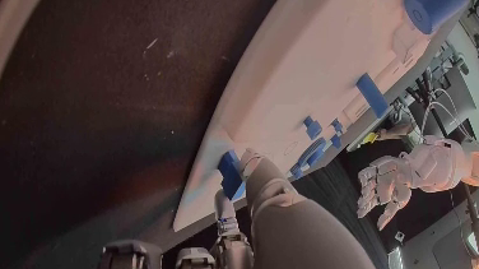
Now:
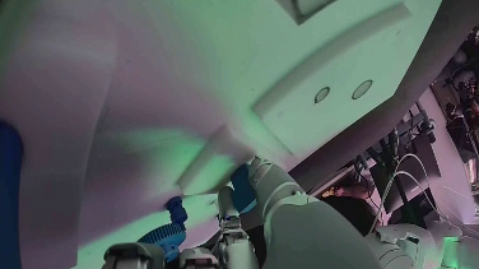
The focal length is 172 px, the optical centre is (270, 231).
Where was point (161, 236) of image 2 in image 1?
[316, 146]
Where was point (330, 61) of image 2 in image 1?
[396, 63]
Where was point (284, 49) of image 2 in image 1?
[385, 64]
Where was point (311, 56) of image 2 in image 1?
[390, 62]
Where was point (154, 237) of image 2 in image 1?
[314, 147]
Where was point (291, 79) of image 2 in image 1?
[384, 71]
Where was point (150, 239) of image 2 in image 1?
[312, 147]
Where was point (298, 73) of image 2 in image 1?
[386, 69]
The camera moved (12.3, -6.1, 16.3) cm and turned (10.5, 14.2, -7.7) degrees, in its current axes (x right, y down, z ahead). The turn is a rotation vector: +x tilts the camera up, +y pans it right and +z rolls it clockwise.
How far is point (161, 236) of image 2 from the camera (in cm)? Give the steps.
Same point in image 1: (316, 146)
Lens distortion: too large to triangulate
Depth ≈ 14.4 cm
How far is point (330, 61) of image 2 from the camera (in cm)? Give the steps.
Same point in image 1: (396, 63)
Lens distortion: too large to triangulate
Depth ≈ 7.3 cm
